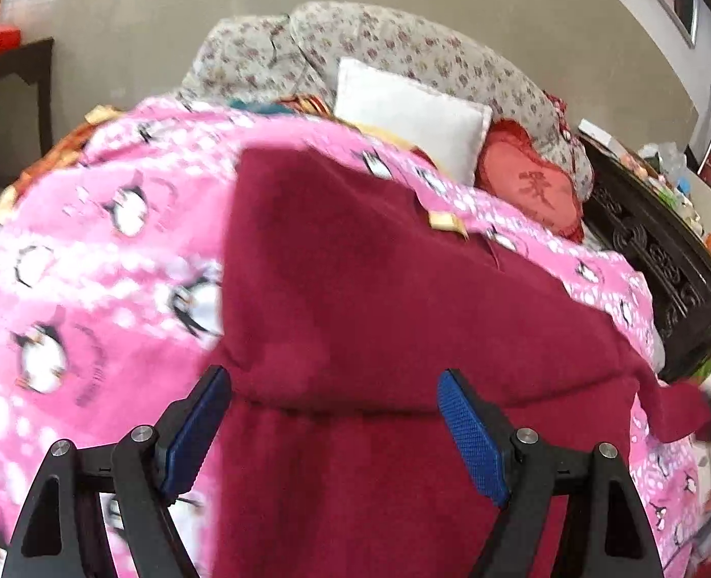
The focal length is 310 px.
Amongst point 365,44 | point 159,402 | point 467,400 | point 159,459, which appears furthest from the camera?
point 365,44

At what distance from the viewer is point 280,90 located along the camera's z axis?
0.636 metres

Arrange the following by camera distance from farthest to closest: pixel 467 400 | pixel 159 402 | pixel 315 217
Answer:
pixel 315 217 > pixel 159 402 > pixel 467 400

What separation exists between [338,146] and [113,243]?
0.726 feet

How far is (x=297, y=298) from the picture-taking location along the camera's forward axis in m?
0.162

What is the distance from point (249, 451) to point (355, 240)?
5.27 inches

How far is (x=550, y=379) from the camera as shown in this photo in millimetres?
199

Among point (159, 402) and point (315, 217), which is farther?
point (315, 217)

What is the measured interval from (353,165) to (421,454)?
0.796 ft

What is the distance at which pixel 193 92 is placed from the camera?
0.638 metres

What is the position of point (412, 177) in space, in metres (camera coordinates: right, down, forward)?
(0.066, -0.128, 0.341)

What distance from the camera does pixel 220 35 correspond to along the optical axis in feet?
1.839

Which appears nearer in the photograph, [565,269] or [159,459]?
[159,459]

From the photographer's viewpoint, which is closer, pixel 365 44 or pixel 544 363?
pixel 544 363

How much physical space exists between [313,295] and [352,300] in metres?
0.023

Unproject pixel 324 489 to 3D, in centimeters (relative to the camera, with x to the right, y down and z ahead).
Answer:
(-1.4, 9.9, 13.3)

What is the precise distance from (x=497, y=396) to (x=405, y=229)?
5.22 inches

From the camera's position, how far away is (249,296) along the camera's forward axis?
0.154m

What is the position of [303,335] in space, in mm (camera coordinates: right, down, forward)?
(-26, 23, 155)

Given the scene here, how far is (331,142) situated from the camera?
0.289 m

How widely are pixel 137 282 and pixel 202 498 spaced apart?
0.138 meters

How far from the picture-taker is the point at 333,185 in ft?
0.642

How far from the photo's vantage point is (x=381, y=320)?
0.178 meters
